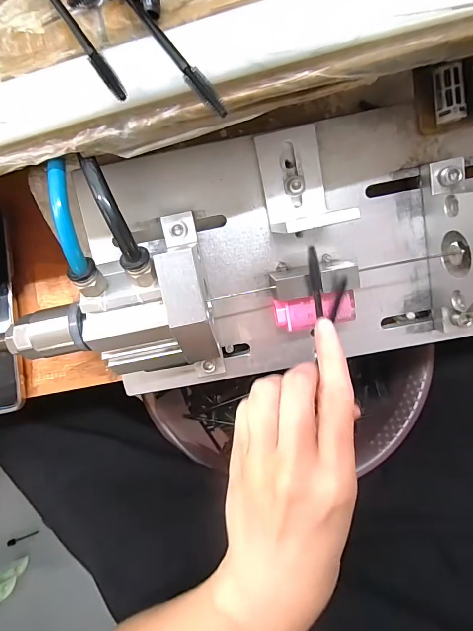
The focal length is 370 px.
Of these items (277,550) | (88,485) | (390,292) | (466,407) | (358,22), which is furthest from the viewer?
(466,407)

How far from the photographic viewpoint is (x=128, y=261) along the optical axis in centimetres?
17.7

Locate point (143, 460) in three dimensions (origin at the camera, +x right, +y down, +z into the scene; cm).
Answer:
(-9.4, 14.6, 37.9)

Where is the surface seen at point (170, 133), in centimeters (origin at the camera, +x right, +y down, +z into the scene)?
(-3.0, -8.3, 16.3)

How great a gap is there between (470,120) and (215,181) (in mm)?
160

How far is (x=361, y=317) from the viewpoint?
261 mm

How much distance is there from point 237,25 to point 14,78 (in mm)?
98

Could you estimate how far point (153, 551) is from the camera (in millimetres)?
361

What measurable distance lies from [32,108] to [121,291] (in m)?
0.092

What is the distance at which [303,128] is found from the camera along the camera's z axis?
0.221 m

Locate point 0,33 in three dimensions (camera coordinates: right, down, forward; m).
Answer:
(-0.111, -0.133, 0.161)

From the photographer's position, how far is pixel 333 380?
0.654ft

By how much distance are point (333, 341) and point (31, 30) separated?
0.699 ft

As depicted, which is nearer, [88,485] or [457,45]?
[457,45]

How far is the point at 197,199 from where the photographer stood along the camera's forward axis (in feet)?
0.770

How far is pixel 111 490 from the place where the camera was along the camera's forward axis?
353 millimetres

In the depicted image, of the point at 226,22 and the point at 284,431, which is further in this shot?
the point at 284,431

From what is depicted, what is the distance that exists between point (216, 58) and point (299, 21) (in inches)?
1.39

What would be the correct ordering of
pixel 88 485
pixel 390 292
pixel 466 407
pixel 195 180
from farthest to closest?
1. pixel 466 407
2. pixel 88 485
3. pixel 390 292
4. pixel 195 180

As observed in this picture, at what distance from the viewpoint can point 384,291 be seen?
0.257 metres

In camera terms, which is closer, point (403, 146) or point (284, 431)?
point (284, 431)

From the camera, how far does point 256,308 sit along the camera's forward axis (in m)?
0.256

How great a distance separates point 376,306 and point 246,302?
3.52 inches
